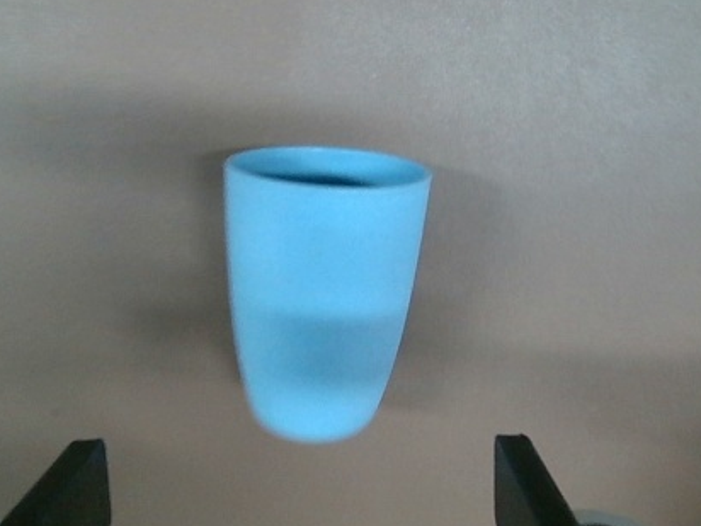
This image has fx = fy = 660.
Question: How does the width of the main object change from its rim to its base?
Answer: It tapers, becoming narrower from the rim to the base.

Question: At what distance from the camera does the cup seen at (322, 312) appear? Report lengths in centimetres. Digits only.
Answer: 24.1

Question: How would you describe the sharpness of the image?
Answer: The image is somewhat soft and lacks fine detail.

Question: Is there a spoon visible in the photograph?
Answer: No, there is no spoon visible in the photograph.

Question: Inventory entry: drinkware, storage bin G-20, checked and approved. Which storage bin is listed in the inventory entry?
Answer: The inventory entry lists storage bin G-20.

